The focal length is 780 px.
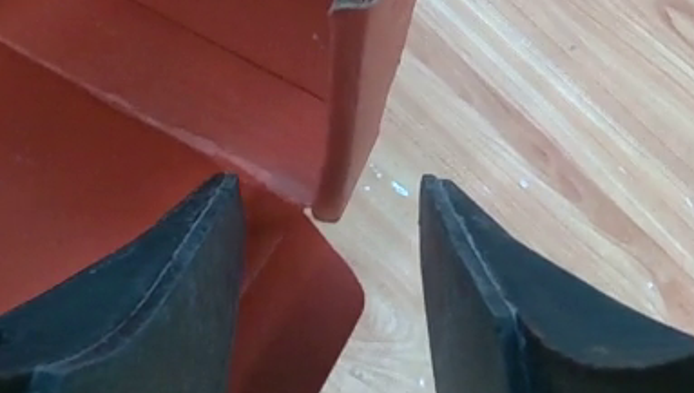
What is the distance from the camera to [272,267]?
6.19 inches

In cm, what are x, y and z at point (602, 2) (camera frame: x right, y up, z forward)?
(11.5, 8.7, 34.3)

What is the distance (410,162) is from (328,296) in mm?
176

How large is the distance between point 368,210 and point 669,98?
0.145m

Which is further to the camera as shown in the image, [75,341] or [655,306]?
[655,306]

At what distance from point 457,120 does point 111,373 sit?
279 mm

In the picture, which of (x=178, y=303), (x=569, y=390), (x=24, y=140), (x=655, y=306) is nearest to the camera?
(x=569, y=390)

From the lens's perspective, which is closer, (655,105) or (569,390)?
(569,390)

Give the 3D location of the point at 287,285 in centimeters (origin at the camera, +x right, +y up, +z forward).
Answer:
(-1.2, -1.7, 15.7)

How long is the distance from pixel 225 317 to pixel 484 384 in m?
0.051

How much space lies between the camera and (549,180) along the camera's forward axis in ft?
1.103

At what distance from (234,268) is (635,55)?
10.59 inches

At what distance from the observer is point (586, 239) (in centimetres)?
33.7

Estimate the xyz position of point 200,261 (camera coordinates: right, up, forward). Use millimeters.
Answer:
(-20, -8, 105)

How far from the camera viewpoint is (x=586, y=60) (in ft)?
1.118

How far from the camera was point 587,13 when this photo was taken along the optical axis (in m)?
0.342

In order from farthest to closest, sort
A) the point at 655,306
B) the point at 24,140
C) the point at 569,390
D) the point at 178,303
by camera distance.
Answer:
the point at 655,306
the point at 24,140
the point at 178,303
the point at 569,390

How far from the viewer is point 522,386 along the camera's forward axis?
0.222 feet

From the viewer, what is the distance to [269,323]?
0.504 feet

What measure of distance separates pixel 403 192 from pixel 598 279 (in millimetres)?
91

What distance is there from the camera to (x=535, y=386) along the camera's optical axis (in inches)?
2.55

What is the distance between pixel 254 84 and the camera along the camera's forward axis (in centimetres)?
16.2

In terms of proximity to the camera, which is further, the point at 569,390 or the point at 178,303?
the point at 178,303
